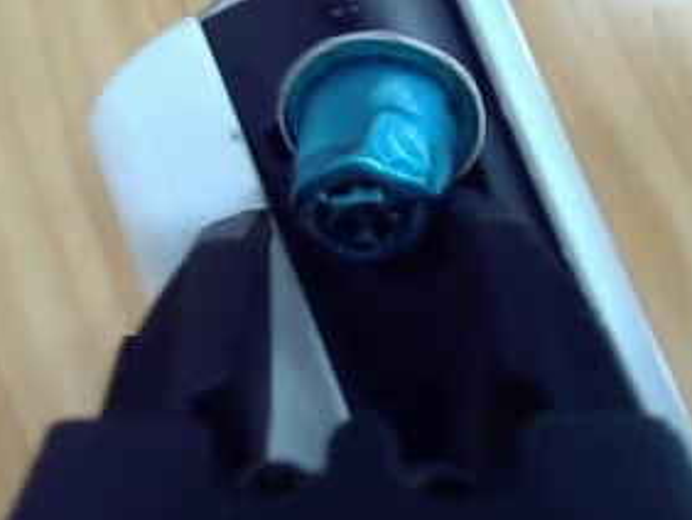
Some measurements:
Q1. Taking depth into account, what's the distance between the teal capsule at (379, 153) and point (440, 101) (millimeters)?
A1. 20 millimetres

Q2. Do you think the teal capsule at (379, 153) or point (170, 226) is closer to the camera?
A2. the teal capsule at (379, 153)

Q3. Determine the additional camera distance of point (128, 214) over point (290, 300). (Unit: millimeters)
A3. 36 millimetres

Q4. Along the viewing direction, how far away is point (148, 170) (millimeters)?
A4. 141 millimetres

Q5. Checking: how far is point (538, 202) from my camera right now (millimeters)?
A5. 141 millimetres

